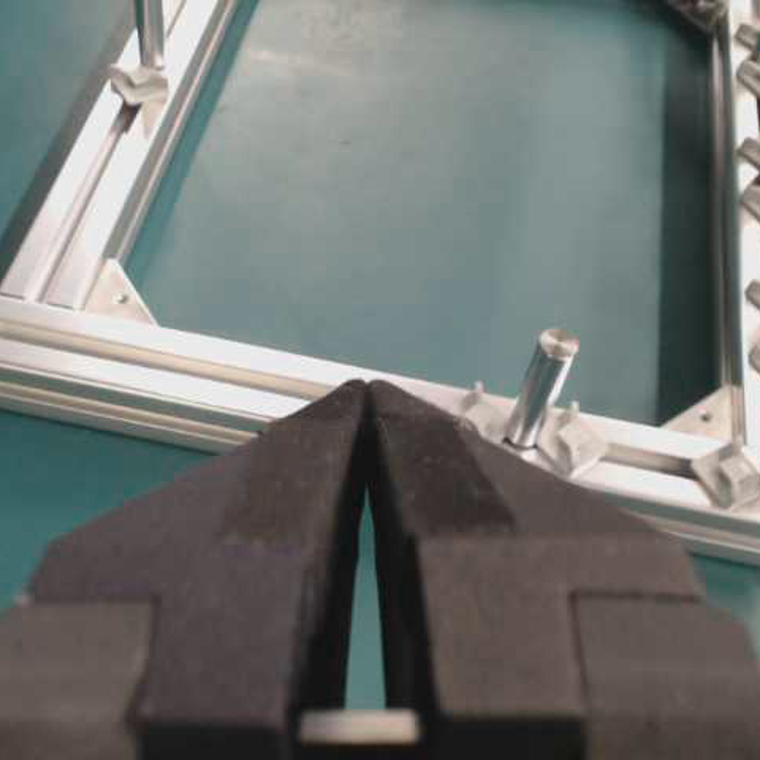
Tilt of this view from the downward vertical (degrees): 35 degrees
